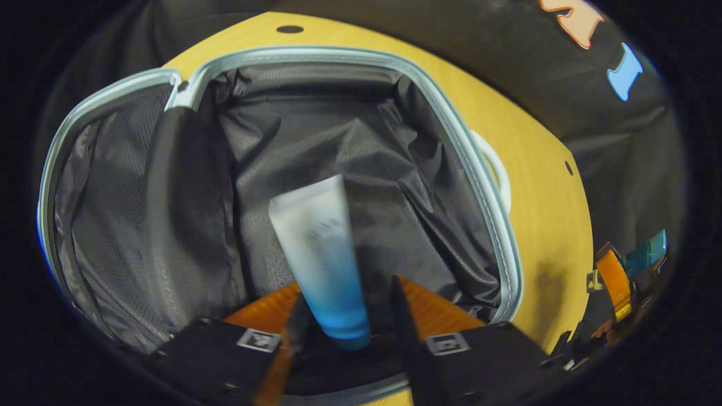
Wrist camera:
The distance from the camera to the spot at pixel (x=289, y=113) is 19.8 cm.
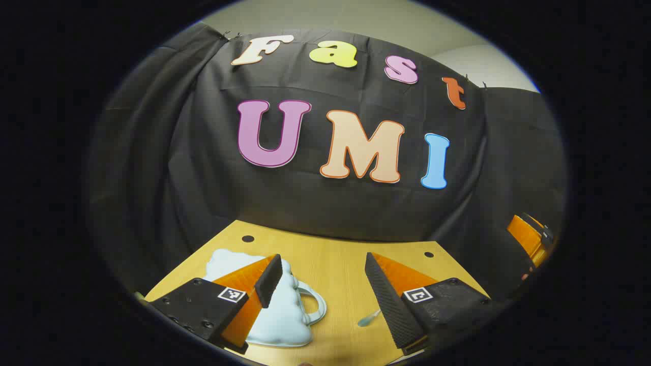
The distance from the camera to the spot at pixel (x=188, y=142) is 55.7 cm.
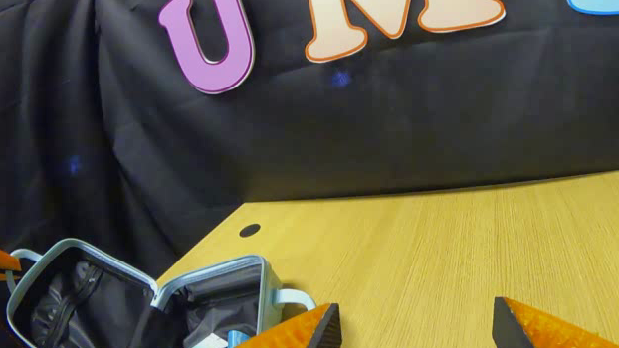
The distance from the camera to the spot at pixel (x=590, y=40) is 33.5 cm.
